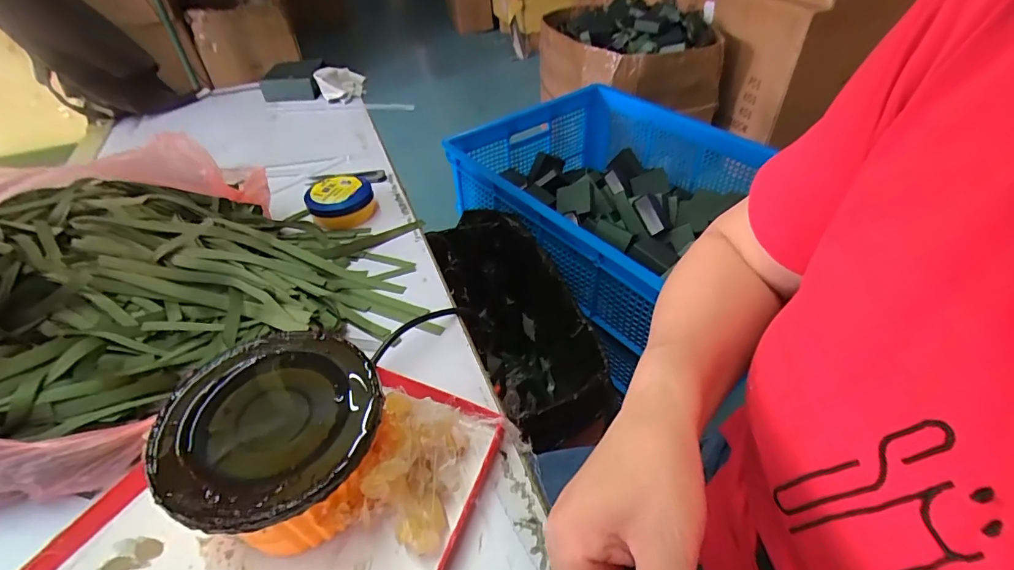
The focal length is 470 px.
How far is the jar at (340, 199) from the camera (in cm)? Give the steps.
Edges: (304, 203), (377, 203)
True span ≈ 8.3 cm
Apparent span = 377 - 304 = 73 px
Distance from the camera = focal length * true span / apparent span = 470 * 8.3 / 73 = 53.4 cm
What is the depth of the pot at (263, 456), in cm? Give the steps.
Edges: (147, 442), (373, 442)
True span ≈ 13.1 cm
Apparent span = 373 - 147 = 226 px
Distance from the camera = focal length * true span / apparent span = 470 * 13.1 / 226 = 27.2 cm
